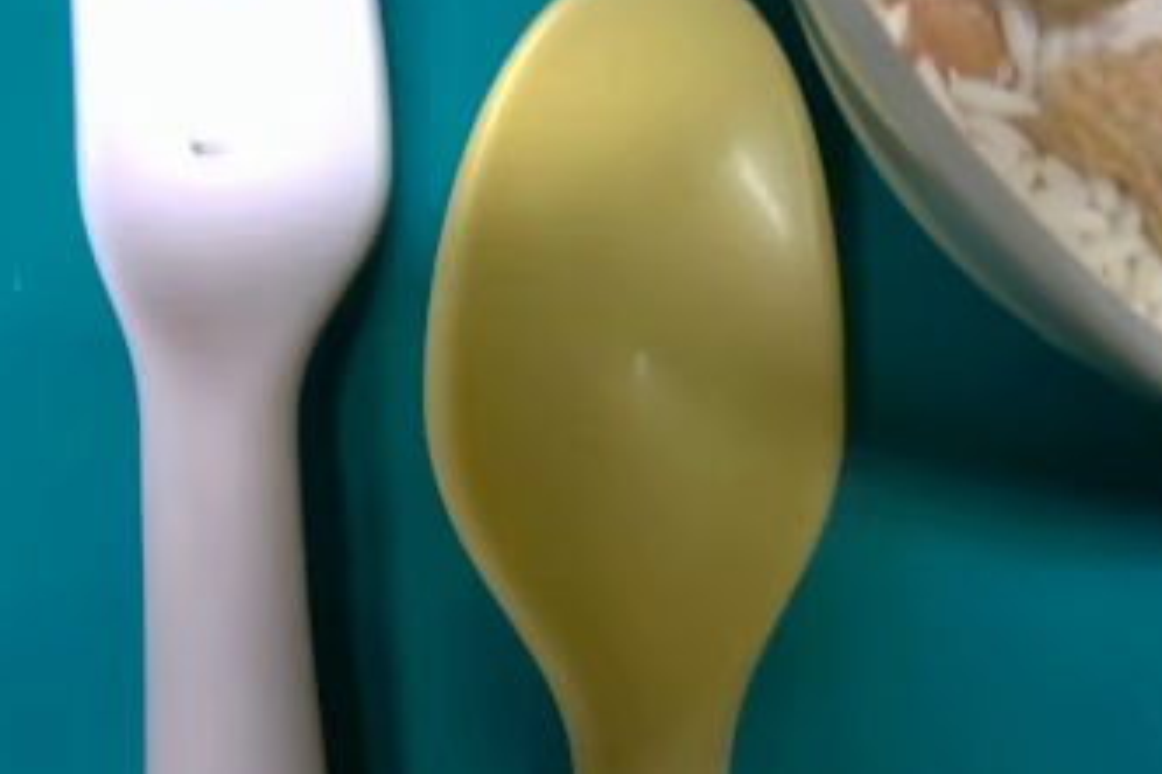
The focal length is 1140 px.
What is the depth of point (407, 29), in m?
0.096
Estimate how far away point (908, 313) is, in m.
0.098
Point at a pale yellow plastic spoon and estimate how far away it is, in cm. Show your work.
Pixel: (635, 313)
Opposite edges: (474, 558), (806, 558)
Size in pixels = 806 - 474 = 332 px
Real size ≈ 2.7 cm
Depth = focal length × real size / size in pixels = 1140 × 2.7 / 332 = 9.3 cm
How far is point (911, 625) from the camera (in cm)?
9.9
